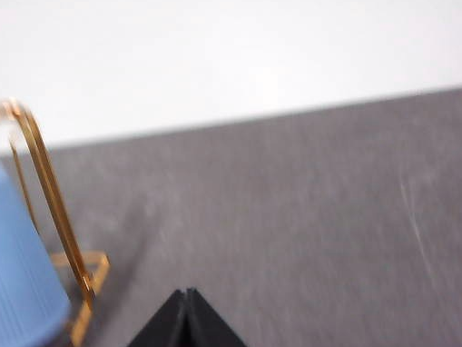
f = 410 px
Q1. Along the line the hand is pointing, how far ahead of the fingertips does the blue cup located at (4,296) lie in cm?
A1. 11.7 cm more.

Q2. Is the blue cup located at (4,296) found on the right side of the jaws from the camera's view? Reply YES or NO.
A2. NO

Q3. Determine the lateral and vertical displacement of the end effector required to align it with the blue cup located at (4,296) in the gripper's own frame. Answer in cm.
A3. The gripper should go 11.4 cm left and 7.7 cm down.

